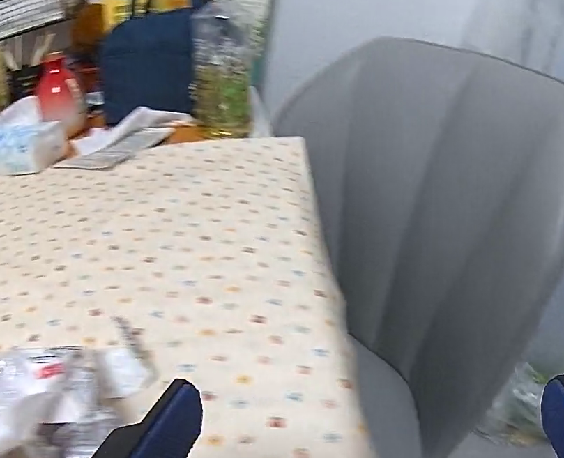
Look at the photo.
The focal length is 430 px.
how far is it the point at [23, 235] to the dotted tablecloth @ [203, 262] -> 22.7 cm
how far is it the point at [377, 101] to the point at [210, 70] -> 24.3 cm
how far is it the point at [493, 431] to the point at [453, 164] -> 77.0 cm
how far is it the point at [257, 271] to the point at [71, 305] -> 16.0 cm
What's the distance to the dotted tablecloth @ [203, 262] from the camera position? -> 36.4 cm
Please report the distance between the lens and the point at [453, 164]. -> 51.0 cm
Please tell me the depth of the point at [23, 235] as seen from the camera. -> 41.2 cm
